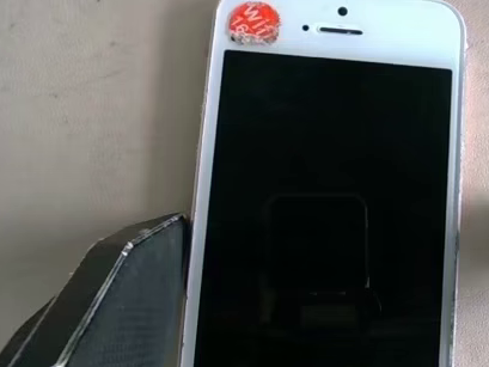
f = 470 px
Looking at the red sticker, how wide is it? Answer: Close to 0.5 inches.
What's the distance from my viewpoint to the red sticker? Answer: Estimated at 4.1 inches.
